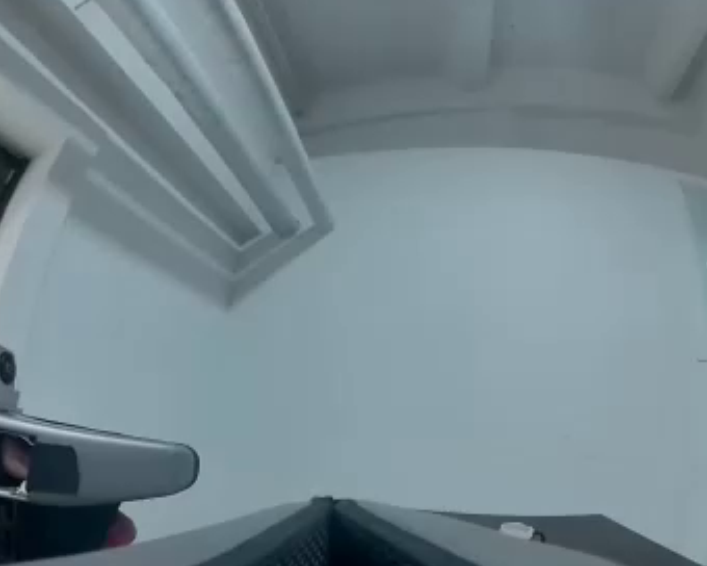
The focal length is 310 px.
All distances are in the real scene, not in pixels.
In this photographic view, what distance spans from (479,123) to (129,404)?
2.570 m

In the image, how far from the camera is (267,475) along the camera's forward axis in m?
1.229

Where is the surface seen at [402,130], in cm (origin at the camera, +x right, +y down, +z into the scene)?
(34.2, -106.1, 213.8)

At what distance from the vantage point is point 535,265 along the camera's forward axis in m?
1.432

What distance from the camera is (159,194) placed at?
123.6 cm

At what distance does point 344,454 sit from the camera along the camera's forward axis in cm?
122.3

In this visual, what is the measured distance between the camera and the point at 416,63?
7.407ft

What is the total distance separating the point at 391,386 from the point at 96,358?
3.827ft

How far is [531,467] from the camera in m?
1.068

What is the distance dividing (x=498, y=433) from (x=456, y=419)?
0.186m

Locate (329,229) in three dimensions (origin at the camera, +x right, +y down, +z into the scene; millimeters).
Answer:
(-126, -287, 1705)

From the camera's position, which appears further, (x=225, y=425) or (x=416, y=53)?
(x=416, y=53)

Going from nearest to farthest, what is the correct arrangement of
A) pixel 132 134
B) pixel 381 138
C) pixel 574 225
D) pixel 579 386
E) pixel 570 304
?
pixel 132 134
pixel 579 386
pixel 570 304
pixel 574 225
pixel 381 138

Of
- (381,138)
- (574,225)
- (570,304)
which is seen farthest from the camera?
(381,138)

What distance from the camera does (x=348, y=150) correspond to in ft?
6.511

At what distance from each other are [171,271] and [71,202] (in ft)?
1.696

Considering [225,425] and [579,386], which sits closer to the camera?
[579,386]

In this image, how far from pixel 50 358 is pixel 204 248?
0.914 metres

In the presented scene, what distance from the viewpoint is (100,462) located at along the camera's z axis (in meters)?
0.087

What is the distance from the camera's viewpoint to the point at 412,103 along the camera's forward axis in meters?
2.239

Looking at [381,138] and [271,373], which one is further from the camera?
[381,138]

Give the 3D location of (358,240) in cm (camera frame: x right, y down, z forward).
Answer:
(2.8, -22.2, 164.8)

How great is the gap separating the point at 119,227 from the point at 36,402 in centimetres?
68.9
